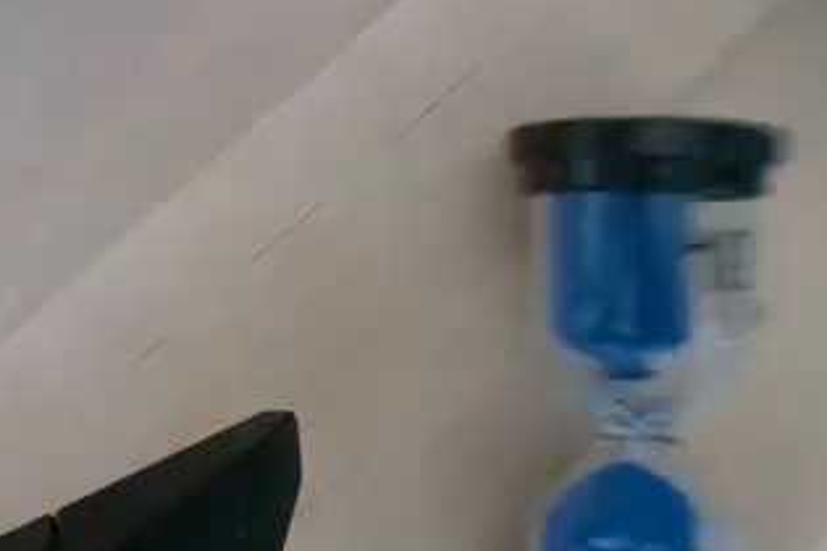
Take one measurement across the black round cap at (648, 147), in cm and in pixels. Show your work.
Actual size ≈ 1.1 cm
Edge pixels: (648, 119), (648, 190)
Size in pixels = 190 - 119 = 71 px
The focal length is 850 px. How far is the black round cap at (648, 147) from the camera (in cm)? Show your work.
Distance = focal length × actual size / size in pixels = 850 × 1.1 / 71 = 13.2 cm
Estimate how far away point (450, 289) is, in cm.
16.3
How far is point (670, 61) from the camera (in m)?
0.168
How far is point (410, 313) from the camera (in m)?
0.162
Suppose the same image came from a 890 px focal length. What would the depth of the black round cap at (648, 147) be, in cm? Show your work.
Distance = focal length × actual size / size in pixels = 890 × 1.1 / 71 = 13.8 cm
